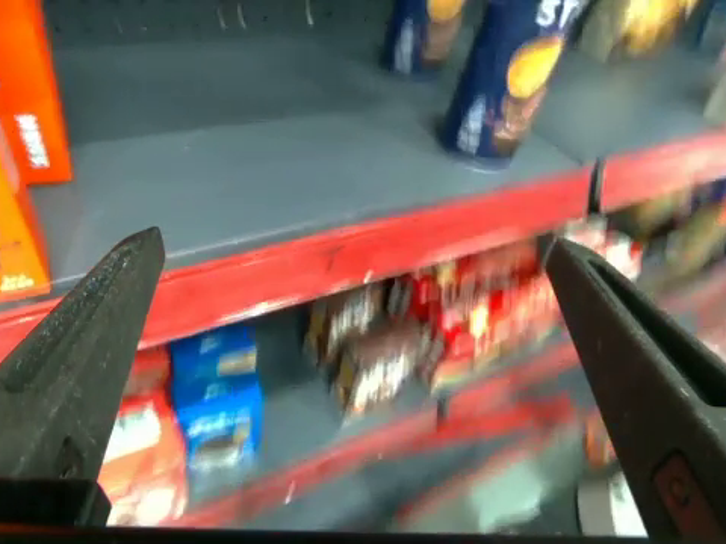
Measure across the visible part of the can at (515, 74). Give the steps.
True span ≈ 6.0 cm
Opposite edges: (471, 54), (545, 88)
Apparent span = √((545 − 471)² + (88 − 54)²) = 81 px
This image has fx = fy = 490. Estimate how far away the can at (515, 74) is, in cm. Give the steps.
Distance = focal length × true span ÷ apparent span = 490 × 6.0 ÷ 81 = 36.3 cm
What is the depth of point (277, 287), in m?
0.32
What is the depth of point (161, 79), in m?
0.43
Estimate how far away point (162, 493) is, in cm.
50.8
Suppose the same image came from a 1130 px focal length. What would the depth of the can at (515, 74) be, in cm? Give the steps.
Distance = focal length × true span ÷ apparent span = 1130 × 6.0 ÷ 81 = 83.7 cm
